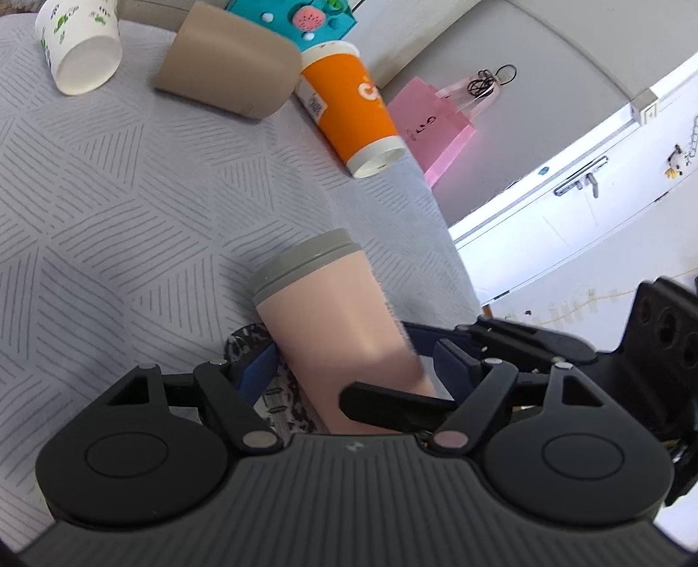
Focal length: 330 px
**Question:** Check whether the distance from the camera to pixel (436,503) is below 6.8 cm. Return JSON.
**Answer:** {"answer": true}

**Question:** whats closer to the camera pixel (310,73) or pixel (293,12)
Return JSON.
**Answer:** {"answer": "pixel (310,73)"}

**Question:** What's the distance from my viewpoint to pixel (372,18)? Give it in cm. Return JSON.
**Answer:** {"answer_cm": 82}

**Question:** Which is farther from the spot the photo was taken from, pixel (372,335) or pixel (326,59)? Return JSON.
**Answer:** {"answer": "pixel (326,59)"}

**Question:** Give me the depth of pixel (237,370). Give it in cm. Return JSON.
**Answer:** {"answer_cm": 11}

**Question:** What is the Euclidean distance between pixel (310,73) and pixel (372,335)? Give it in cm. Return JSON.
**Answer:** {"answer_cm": 26}

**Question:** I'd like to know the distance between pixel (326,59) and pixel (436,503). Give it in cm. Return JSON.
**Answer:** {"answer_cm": 34}

